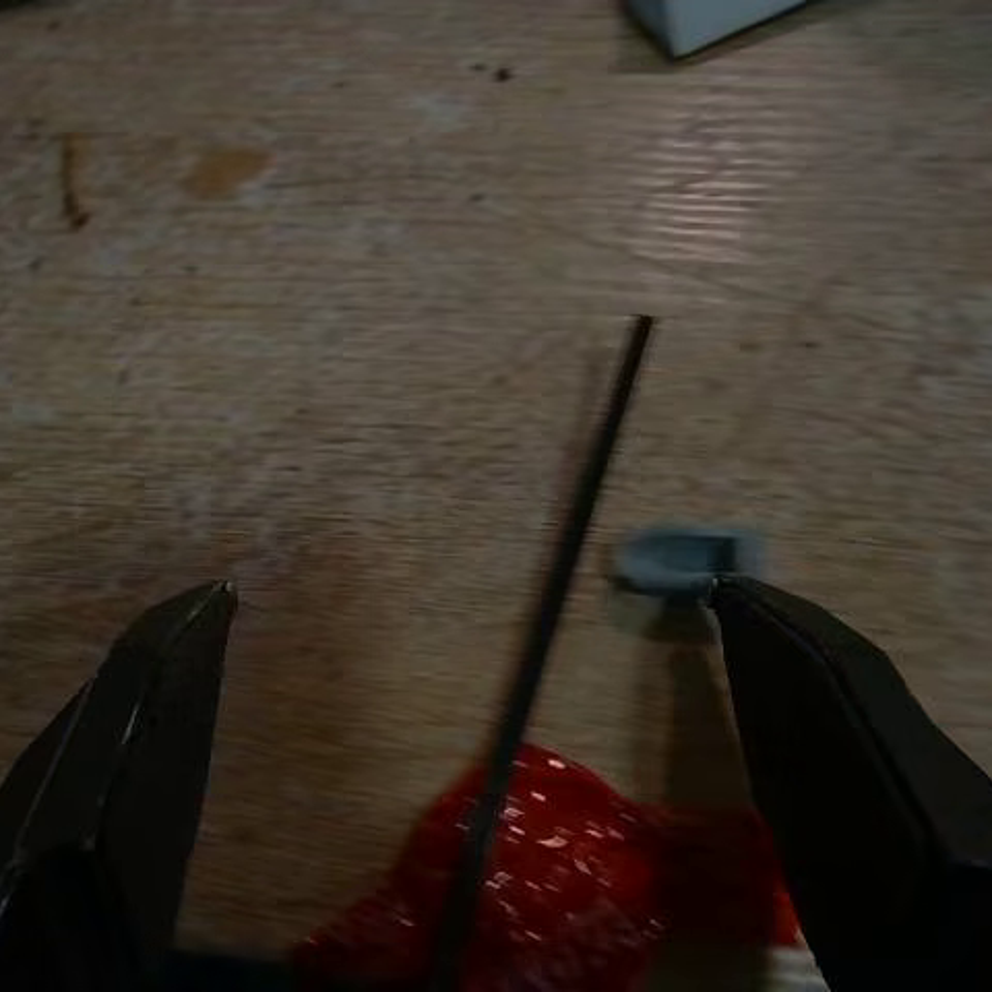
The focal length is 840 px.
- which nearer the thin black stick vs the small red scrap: The small red scrap.
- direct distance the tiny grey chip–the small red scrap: 4.5 centimeters.
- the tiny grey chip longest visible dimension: 1.9 centimeters.
